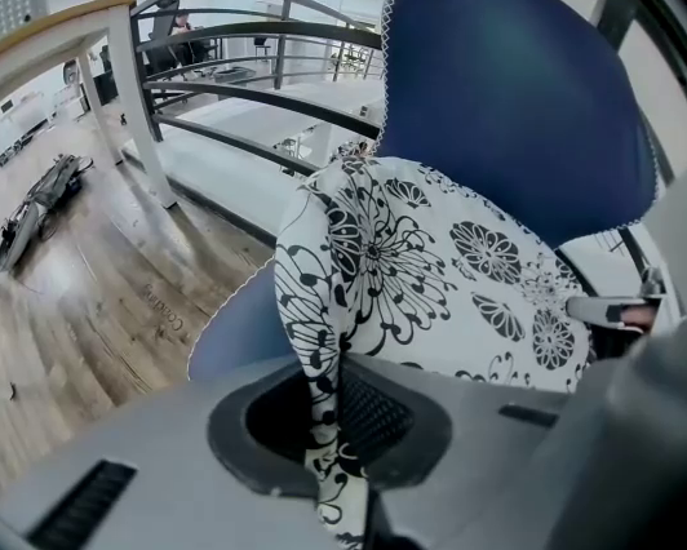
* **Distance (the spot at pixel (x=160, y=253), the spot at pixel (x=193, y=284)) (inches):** 8
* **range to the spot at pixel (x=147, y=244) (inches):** 19
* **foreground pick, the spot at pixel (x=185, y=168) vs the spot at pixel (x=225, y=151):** spot at pixel (x=185, y=168)
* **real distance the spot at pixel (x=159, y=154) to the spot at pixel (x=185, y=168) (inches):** 10
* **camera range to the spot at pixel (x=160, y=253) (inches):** 20
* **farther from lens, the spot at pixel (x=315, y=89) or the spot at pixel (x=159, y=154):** spot at pixel (x=315, y=89)
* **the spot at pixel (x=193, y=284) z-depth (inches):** 19
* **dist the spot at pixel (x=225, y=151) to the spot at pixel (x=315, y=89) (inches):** 65
